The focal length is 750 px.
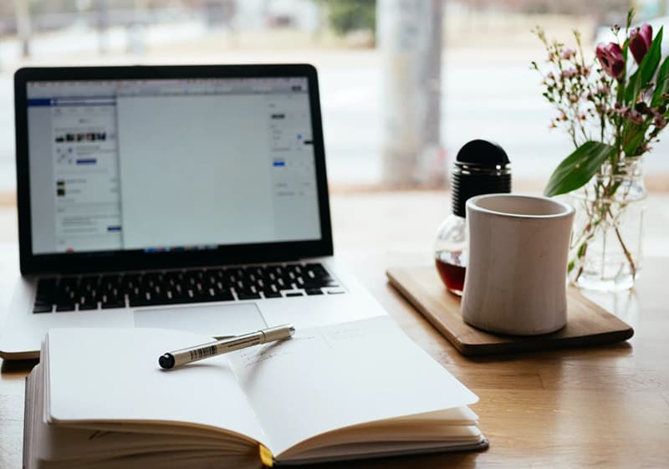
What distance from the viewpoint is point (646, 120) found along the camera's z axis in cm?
93

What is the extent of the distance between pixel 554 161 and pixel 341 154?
147 centimetres

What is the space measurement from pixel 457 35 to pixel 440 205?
189 cm

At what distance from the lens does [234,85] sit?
113cm

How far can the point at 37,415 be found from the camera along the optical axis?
0.64 meters

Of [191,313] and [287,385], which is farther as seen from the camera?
[191,313]

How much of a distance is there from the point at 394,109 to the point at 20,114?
11.8ft

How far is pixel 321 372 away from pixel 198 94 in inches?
22.2

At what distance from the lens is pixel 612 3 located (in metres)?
5.52

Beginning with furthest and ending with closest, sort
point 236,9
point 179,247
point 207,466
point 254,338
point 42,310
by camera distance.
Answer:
point 236,9 → point 179,247 → point 42,310 → point 254,338 → point 207,466

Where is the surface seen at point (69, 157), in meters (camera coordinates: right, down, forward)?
(-0.38, -0.11, 1.07)

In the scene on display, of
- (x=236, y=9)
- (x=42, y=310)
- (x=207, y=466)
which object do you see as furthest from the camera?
(x=236, y=9)

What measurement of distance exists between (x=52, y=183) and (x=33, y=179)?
27 millimetres

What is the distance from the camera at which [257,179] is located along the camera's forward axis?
1127mm

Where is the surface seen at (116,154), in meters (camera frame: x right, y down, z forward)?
(-0.31, -0.12, 1.09)

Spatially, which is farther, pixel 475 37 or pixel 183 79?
pixel 475 37

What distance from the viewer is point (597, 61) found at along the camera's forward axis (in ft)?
3.12

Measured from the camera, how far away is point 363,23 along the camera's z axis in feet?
18.2

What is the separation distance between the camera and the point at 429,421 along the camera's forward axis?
25.0 inches

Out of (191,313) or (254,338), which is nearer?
(254,338)

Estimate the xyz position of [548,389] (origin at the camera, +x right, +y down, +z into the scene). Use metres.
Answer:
(0.22, 0.16, 0.77)

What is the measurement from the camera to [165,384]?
25.4 inches

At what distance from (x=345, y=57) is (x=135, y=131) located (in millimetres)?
4803
